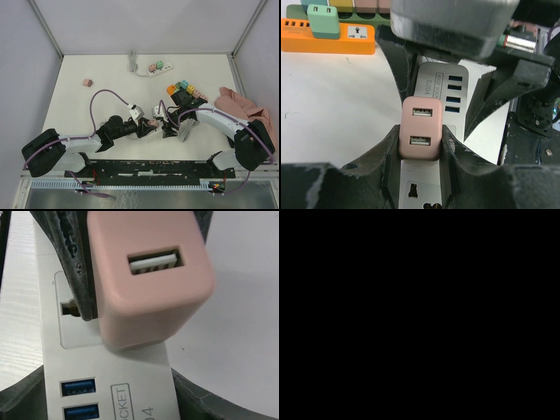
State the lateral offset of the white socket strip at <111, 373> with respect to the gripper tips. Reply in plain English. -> I need to move sideways to line up with the white socket strip at <111, 373>, and the move is 0.4 centimeters right.
